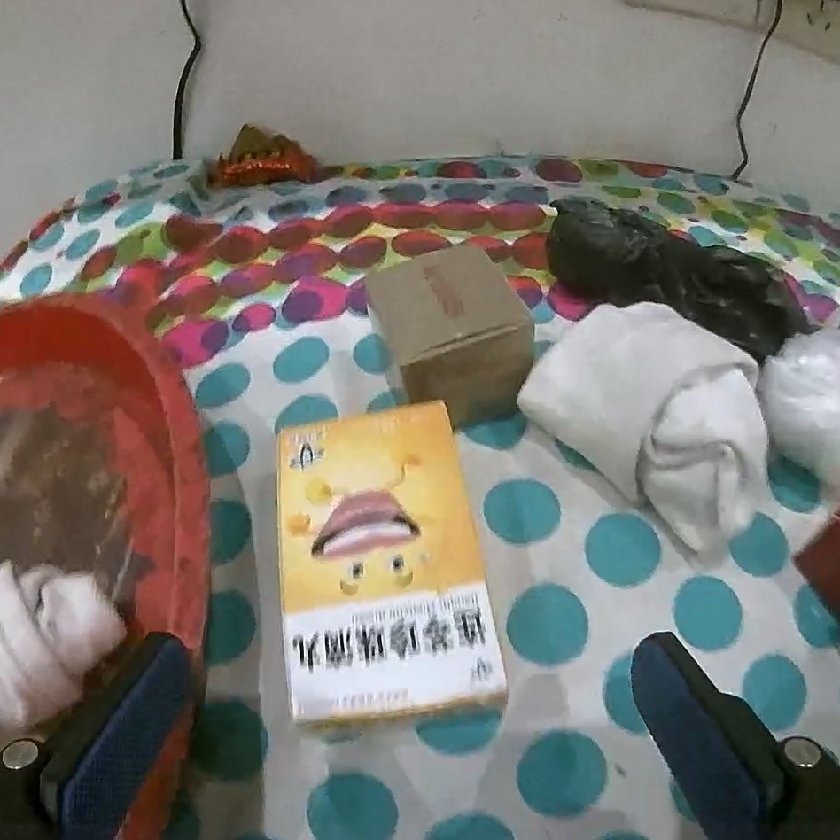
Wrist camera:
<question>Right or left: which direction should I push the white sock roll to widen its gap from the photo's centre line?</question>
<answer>left</answer>
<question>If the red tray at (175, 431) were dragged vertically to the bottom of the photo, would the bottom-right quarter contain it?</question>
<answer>no</answer>
